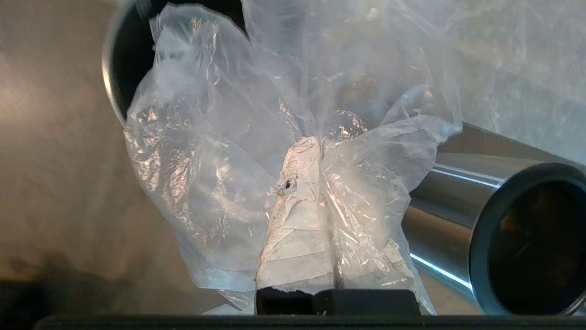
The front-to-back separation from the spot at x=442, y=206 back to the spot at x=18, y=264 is 11.7 cm.
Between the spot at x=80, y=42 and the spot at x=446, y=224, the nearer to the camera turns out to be the spot at x=446, y=224.
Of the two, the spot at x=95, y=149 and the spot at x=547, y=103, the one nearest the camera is the spot at x=95, y=149.
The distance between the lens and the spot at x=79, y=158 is 51.4 cm.
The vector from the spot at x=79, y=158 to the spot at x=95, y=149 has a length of 3.2 cm.
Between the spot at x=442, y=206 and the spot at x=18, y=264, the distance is 69.2 cm.
